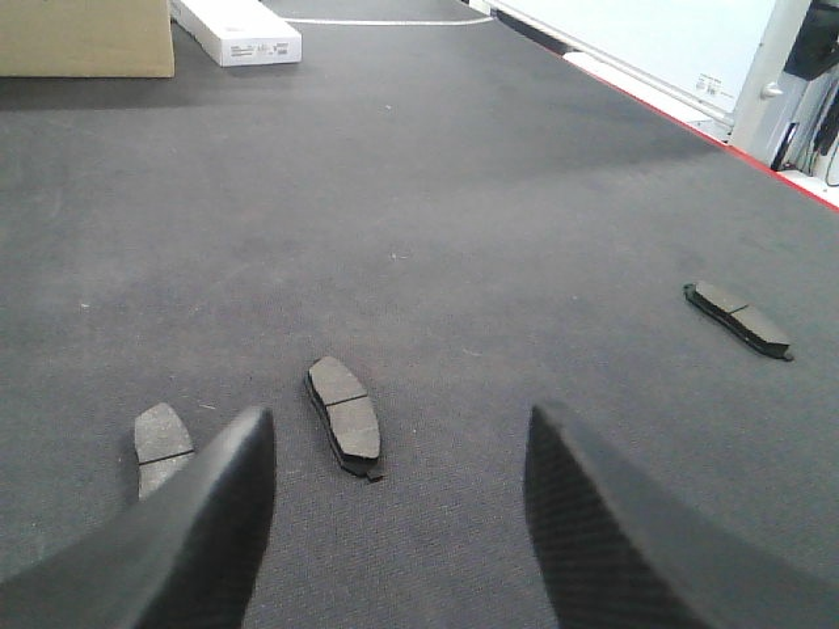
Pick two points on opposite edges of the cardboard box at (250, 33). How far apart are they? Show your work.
Real size ≈ 19.7 cm
Edge pixels: (190, 33), (299, 33)
Apparent size = 299 − 190 = 109 px
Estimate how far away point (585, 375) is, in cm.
52.5
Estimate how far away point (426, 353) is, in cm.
52.6
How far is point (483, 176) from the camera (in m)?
0.82
